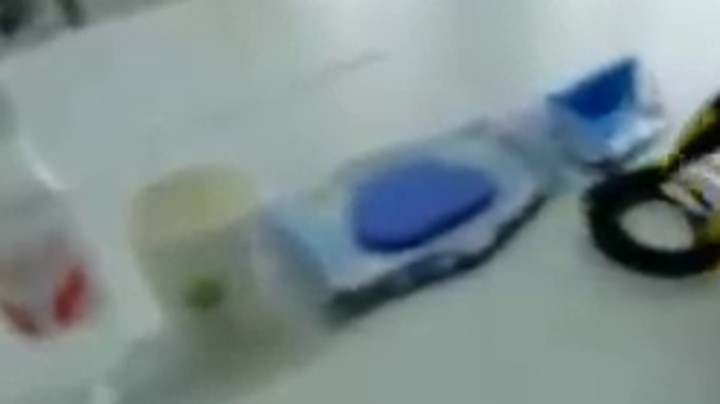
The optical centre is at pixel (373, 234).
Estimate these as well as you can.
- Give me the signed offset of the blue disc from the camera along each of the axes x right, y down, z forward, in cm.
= [3.0, -1.0, 42.2]
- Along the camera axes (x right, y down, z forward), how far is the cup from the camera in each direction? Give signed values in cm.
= [-9.3, 0.3, 30.5]
